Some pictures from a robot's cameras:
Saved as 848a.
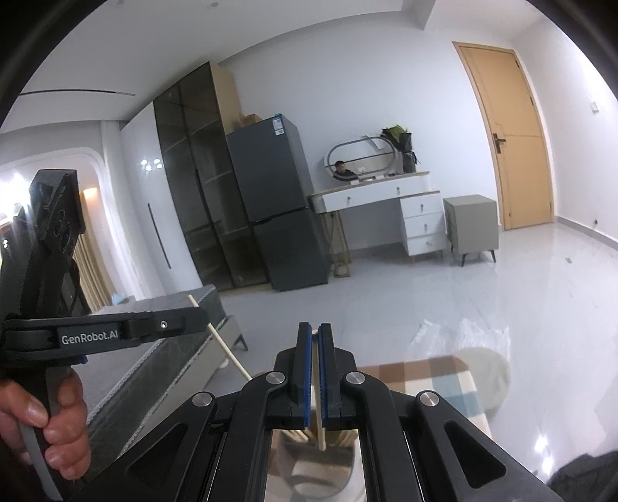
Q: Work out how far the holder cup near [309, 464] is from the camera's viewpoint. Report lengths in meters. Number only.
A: 0.26
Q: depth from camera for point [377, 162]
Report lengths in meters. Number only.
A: 1.93
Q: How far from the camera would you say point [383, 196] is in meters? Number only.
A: 1.65
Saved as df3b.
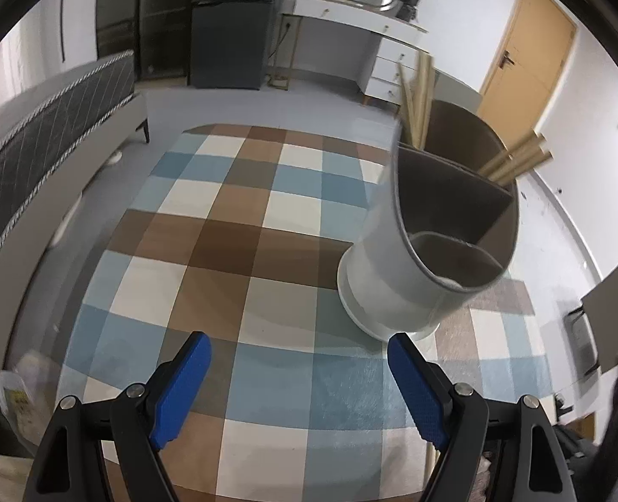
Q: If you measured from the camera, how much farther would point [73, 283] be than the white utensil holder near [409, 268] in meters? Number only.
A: 0.35
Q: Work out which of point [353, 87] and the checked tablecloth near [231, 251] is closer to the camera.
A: checked tablecloth near [231, 251]
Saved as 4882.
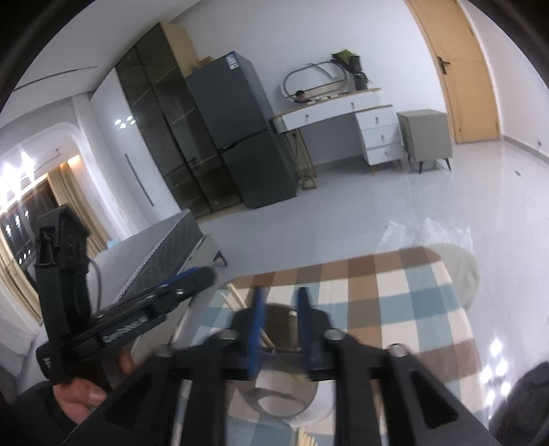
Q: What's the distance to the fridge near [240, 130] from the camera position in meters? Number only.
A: 1.52
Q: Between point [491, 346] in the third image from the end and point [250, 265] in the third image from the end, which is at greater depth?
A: point [250, 265] in the third image from the end
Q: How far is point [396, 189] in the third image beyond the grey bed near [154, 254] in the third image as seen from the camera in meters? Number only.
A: 0.48
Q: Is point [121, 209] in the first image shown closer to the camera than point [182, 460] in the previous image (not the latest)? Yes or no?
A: No
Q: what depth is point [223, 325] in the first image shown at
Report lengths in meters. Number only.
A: 1.16
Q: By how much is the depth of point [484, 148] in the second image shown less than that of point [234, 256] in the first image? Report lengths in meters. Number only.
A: 1.93
